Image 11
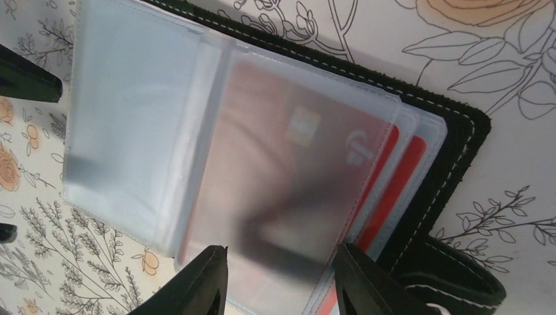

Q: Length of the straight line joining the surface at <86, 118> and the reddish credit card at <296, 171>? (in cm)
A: 9.4 cm
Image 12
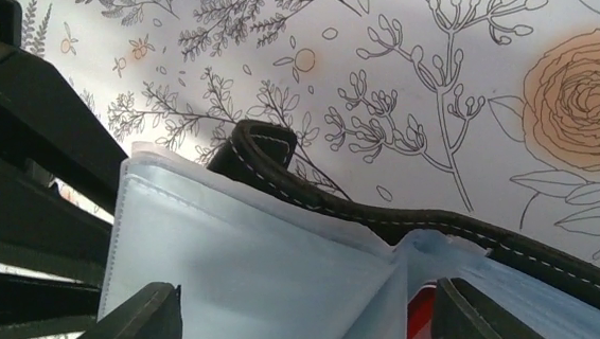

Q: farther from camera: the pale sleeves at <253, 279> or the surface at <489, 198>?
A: The surface at <489, 198>
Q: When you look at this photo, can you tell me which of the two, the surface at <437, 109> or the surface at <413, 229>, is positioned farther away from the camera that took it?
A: The surface at <437, 109>
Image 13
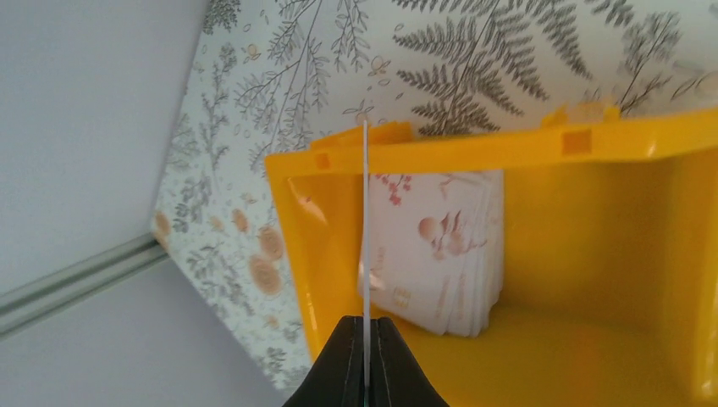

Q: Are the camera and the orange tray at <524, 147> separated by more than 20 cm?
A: No
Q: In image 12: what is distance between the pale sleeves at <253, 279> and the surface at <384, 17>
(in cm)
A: 10.2 cm
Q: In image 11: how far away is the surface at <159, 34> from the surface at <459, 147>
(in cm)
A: 10.3 cm
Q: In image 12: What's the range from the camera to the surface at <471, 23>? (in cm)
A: 14.0 cm
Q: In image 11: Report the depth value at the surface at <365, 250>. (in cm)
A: 9.0 cm
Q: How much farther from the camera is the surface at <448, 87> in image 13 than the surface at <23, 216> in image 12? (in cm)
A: 8.9 cm
